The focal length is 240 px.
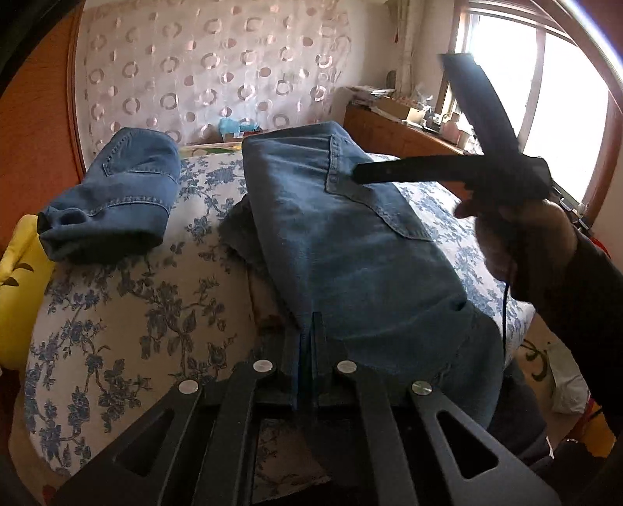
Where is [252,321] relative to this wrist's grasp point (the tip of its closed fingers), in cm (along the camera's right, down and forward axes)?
(-3.7, 0.6, 3.1)

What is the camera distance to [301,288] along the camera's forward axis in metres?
0.13

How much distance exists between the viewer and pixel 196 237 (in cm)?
21.8

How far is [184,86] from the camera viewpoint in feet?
4.08

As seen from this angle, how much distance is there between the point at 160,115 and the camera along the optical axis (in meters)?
1.31

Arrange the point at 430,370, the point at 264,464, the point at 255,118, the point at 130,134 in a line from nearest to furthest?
1. the point at 264,464
2. the point at 430,370
3. the point at 130,134
4. the point at 255,118

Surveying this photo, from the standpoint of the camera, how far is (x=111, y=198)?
0.569 ft

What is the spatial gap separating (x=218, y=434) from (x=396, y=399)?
0.05 metres

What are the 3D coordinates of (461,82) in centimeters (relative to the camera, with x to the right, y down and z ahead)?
(9.0, -10.4, 8.7)

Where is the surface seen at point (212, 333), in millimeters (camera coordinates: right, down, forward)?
(-63, 47, 150)

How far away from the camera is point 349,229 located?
0.17 metres

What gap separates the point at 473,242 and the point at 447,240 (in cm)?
5.7

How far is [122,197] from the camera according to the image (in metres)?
0.18

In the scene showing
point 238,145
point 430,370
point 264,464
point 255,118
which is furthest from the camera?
point 255,118

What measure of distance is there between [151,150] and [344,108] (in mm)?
2063

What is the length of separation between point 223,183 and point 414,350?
0.30 metres

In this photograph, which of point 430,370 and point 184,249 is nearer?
point 430,370

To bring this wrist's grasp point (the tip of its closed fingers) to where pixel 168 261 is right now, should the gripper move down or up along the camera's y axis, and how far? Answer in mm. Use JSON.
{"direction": "up", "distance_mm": 36}

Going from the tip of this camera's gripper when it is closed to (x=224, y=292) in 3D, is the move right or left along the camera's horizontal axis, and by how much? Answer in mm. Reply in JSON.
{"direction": "left", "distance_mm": 62}

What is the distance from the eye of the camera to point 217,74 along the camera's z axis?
1.29 meters

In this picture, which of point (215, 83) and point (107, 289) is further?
point (215, 83)

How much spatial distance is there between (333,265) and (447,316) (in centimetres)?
9.3

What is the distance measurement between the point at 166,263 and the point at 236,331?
95 millimetres

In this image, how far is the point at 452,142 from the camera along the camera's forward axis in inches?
50.47

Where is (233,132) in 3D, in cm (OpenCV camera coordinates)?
(-54.1, -97.8, 156.8)

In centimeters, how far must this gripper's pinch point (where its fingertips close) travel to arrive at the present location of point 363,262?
5.9

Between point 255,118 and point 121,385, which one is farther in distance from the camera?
point 255,118
